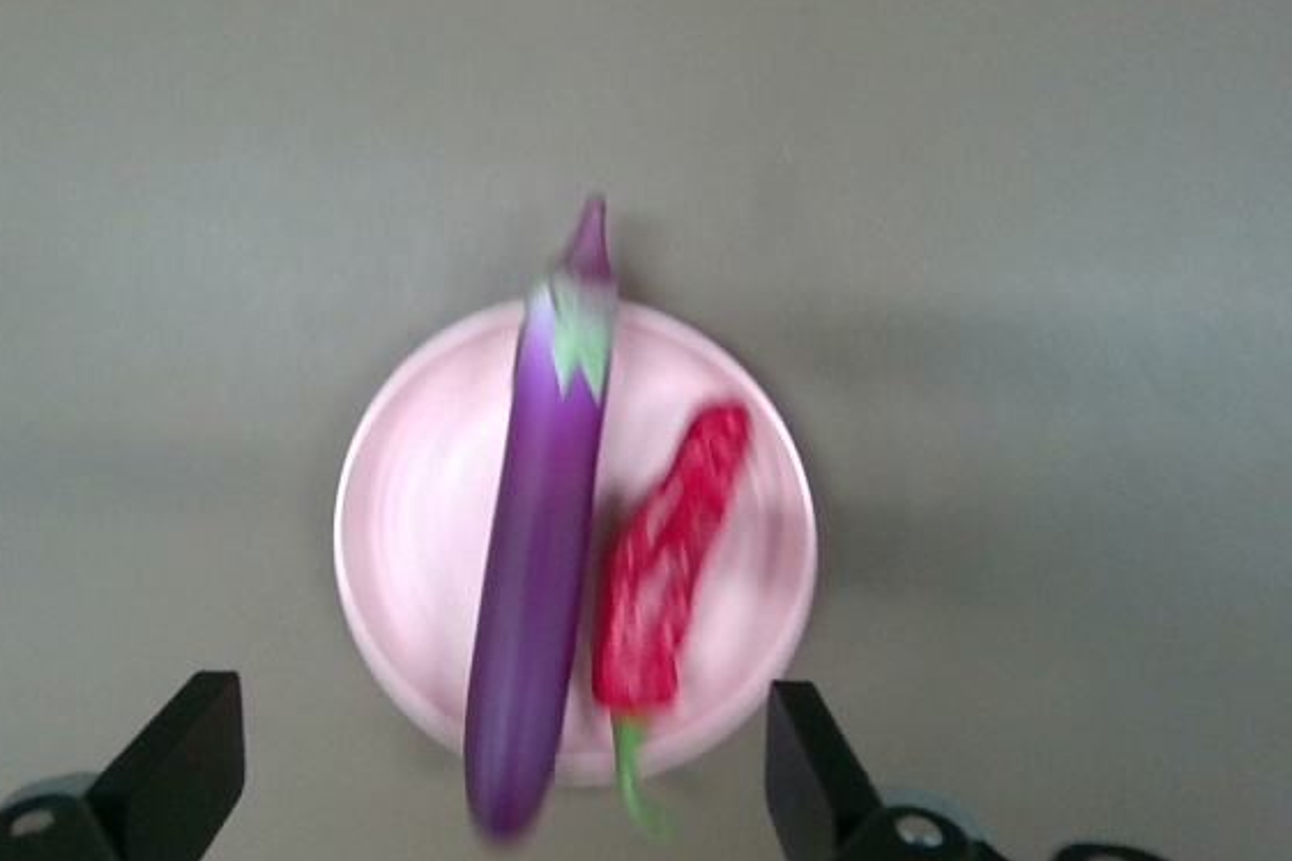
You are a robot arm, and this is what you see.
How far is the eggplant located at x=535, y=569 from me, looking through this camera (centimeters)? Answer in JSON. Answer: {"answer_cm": 34.0}
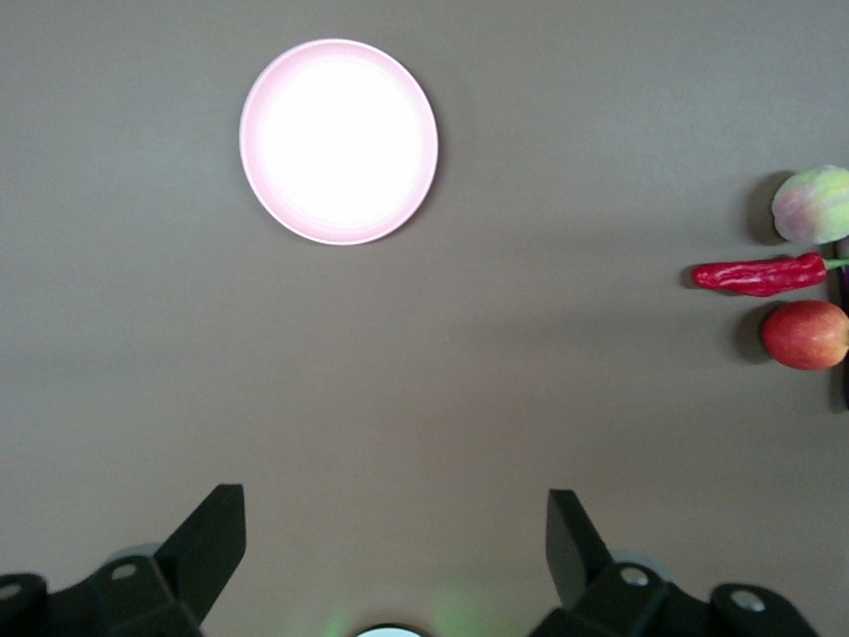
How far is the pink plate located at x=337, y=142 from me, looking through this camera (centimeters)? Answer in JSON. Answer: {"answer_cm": 53.6}
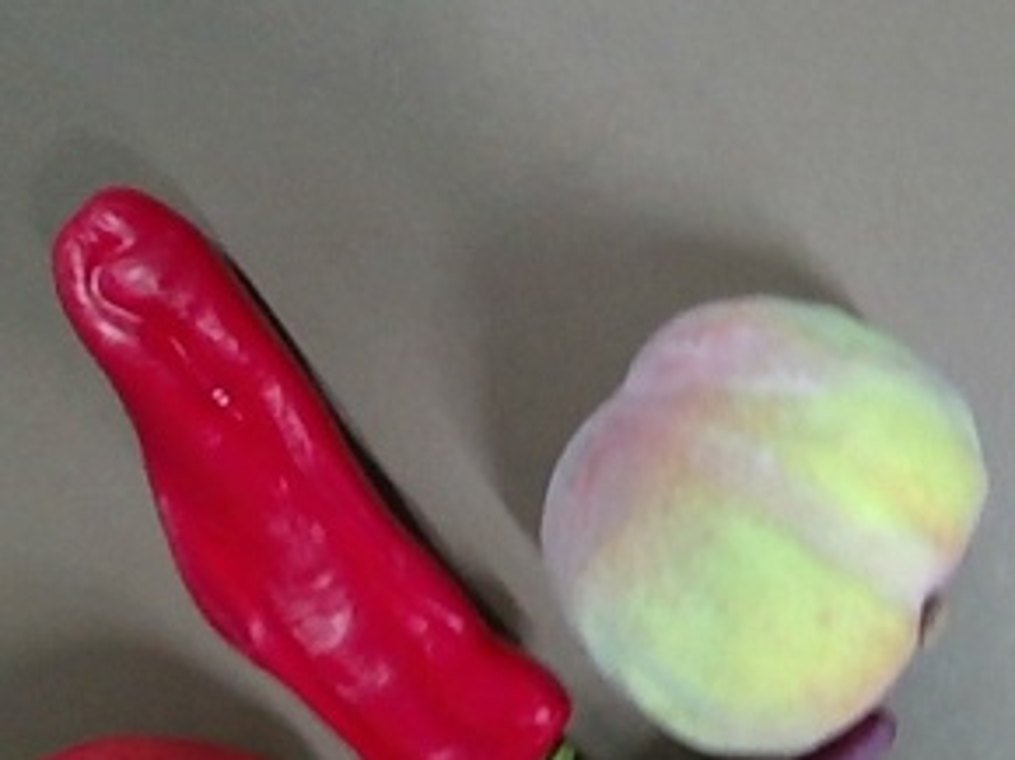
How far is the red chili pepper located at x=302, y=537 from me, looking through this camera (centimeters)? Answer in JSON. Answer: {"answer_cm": 24.6}
